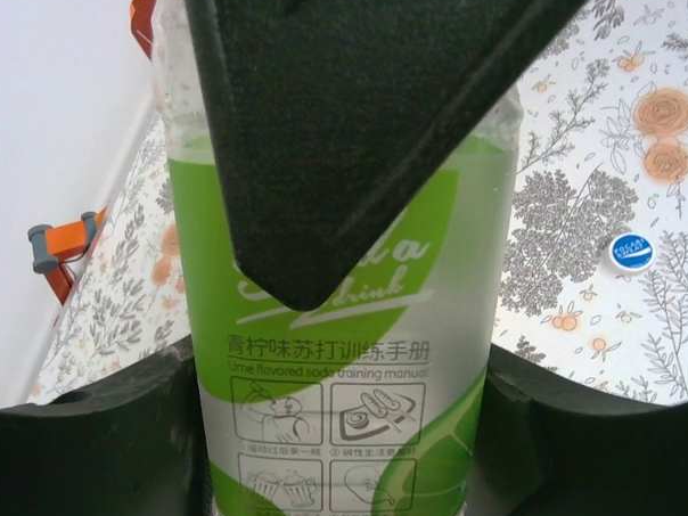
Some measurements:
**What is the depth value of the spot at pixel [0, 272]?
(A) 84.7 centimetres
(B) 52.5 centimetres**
B

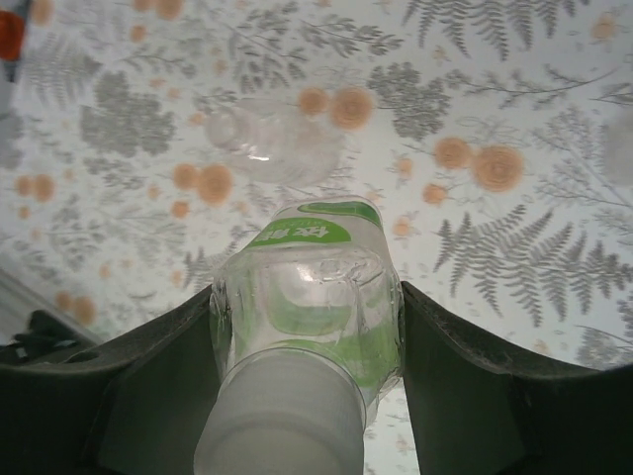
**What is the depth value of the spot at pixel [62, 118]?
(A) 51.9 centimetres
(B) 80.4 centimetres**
A

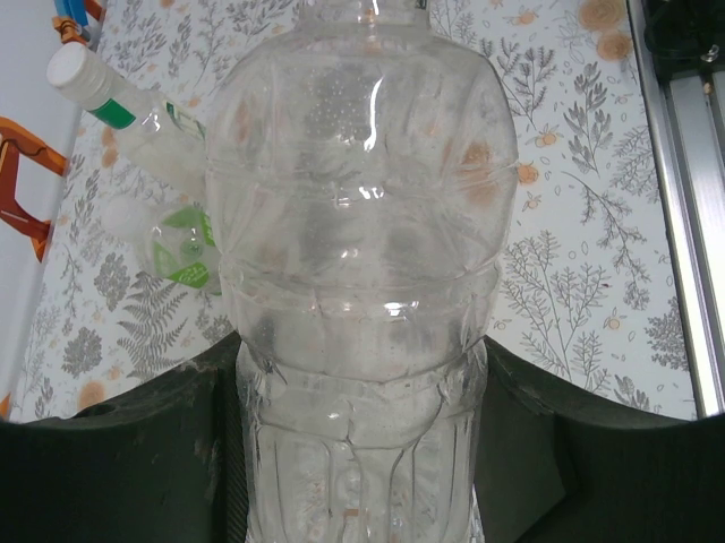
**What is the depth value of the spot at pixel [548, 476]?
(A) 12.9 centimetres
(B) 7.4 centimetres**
B

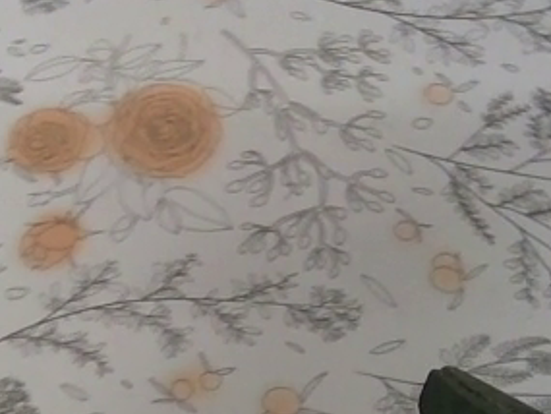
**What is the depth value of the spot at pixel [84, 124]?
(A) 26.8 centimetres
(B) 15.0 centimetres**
A

